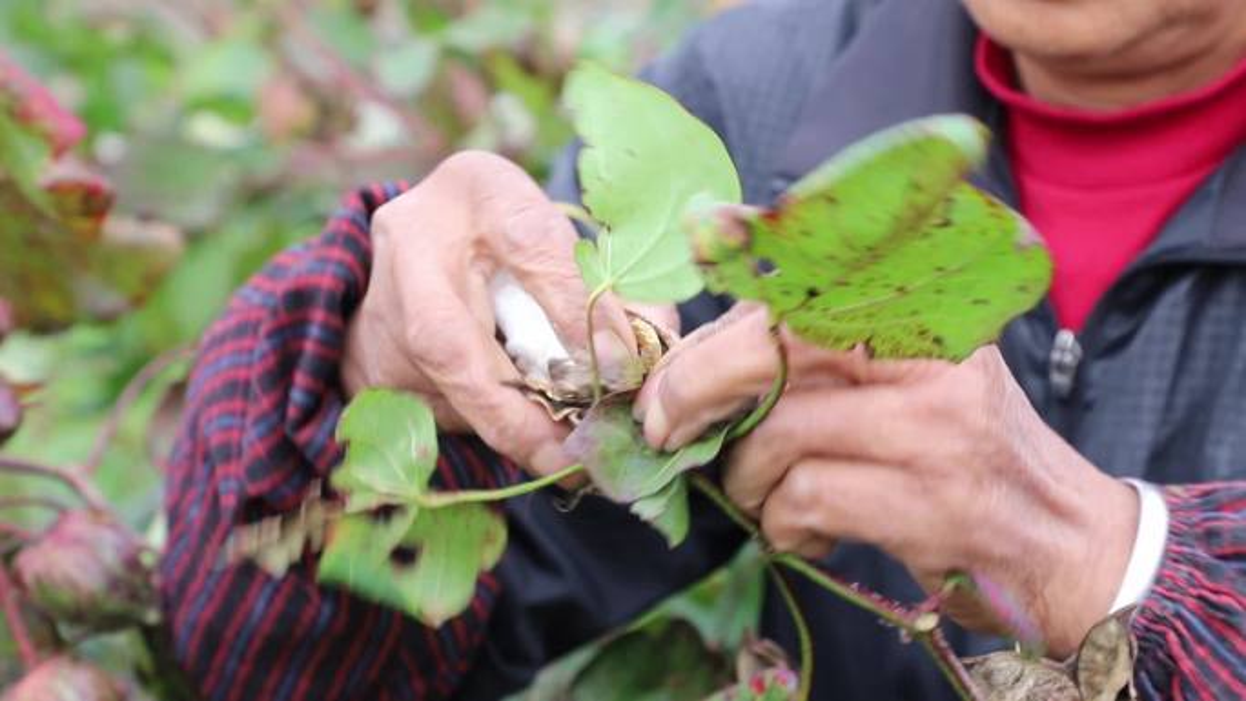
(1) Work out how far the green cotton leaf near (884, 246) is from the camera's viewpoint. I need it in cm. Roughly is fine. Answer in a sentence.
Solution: That's 80 centimetres.
